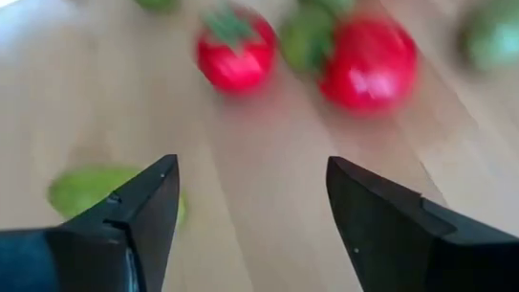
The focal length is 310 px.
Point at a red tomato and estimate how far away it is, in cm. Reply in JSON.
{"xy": [367, 81], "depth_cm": 19.9}
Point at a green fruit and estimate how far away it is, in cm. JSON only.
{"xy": [497, 39], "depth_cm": 20.5}
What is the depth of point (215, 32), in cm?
22.9
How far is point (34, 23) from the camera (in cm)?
41.1
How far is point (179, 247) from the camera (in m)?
0.24
